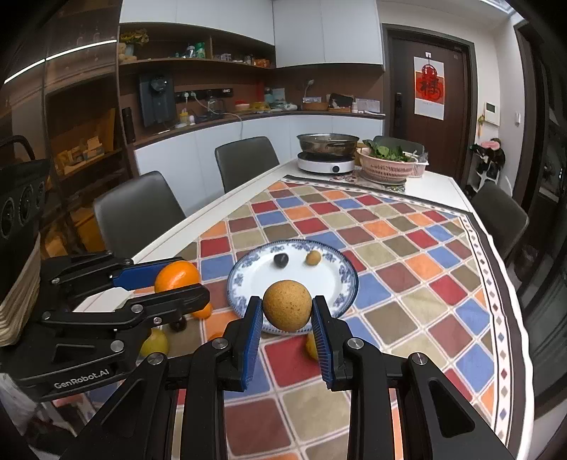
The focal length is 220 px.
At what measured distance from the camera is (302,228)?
512 mm

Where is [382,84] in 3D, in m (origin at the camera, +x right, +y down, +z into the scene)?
(0.914, -1.528, 1.522)

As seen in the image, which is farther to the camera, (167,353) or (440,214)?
(440,214)

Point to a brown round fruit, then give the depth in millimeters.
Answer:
(287, 305), 107 millimeters

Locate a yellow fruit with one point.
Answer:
(155, 342)

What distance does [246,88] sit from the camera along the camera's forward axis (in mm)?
1774

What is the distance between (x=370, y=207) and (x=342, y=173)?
1.063 ft

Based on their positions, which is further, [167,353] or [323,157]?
[323,157]

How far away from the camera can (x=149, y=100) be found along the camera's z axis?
96.3cm

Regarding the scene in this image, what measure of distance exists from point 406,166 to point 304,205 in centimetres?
40.4

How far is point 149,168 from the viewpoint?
86.1 cm

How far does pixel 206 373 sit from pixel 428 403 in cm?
7.1

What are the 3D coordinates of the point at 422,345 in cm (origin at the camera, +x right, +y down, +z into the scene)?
(19.4, 14.5, 24.2)

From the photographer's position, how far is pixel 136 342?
0.075m

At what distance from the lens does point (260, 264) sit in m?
0.405

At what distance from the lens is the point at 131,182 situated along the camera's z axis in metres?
0.728

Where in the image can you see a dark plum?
(178, 325)

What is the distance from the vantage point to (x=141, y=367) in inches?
2.16

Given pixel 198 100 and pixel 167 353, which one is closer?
pixel 167 353

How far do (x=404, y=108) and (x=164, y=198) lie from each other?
89.82 inches
